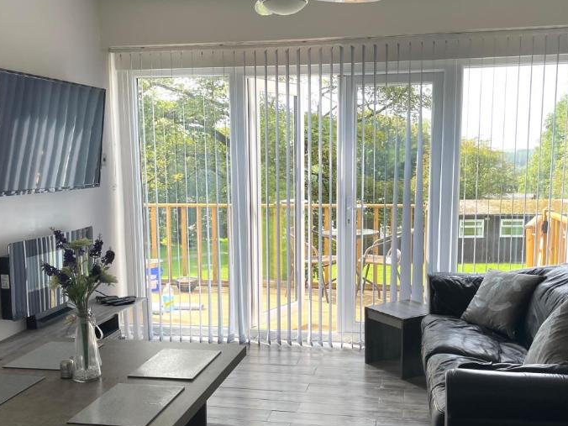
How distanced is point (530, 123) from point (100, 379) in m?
3.62

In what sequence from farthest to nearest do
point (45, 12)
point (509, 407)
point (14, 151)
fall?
point (45, 12) → point (14, 151) → point (509, 407)

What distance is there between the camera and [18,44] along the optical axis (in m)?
4.19

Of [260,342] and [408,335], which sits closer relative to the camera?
[408,335]

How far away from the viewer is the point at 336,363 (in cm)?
474

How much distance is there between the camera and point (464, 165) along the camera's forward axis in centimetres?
475

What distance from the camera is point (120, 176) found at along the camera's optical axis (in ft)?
17.7

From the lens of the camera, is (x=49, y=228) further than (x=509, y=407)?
Yes

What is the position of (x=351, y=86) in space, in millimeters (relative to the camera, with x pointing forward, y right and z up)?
(4889, 514, 953)

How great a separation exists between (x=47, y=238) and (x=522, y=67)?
3522mm

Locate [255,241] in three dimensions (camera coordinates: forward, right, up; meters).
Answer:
(5.21, -0.24, -0.24)

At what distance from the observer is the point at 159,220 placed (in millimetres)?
5333

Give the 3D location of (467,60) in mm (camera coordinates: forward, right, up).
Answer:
(4732, 1350, 1114)

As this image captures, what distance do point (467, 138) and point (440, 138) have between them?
0.64ft

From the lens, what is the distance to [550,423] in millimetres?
2246

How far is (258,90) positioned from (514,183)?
2072 mm

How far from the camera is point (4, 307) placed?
153 inches

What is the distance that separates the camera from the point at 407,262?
4.90 m

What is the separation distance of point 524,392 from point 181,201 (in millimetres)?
3527

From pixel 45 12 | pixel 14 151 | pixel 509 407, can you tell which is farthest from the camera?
pixel 45 12

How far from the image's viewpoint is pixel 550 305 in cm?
354

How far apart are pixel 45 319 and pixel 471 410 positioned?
304cm

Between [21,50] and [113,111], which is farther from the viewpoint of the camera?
[113,111]
